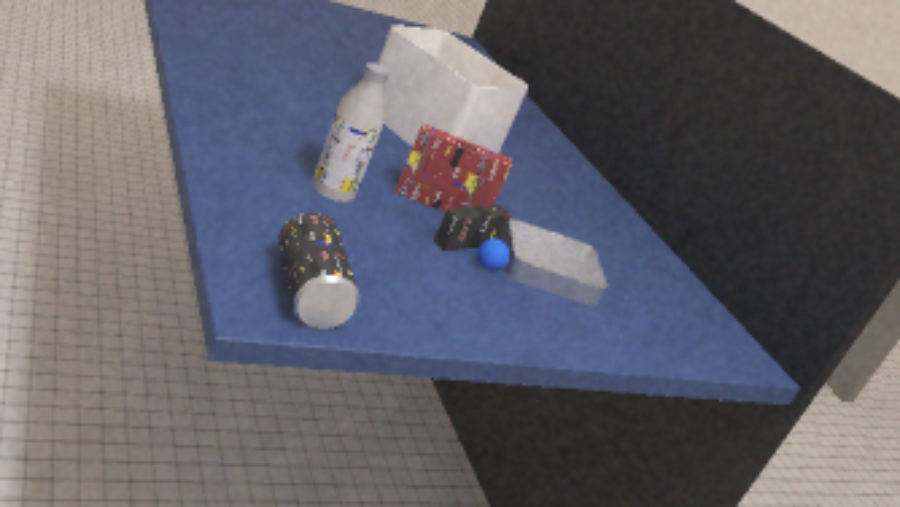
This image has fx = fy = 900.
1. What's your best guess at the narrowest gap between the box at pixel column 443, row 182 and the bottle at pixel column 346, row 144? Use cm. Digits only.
7
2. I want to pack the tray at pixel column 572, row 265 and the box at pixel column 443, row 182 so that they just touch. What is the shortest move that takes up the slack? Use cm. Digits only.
3
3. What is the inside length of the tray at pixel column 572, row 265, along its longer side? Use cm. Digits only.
12
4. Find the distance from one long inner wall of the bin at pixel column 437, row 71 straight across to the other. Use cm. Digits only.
13
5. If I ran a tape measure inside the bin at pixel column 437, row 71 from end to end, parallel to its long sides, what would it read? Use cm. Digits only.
20
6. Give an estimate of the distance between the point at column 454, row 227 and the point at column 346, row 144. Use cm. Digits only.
17
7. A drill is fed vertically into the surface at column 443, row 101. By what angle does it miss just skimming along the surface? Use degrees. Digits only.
0
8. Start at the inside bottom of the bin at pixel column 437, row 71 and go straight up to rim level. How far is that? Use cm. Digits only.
14
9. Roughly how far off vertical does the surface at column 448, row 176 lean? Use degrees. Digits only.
0
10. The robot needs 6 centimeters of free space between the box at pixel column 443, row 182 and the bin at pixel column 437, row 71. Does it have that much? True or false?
true
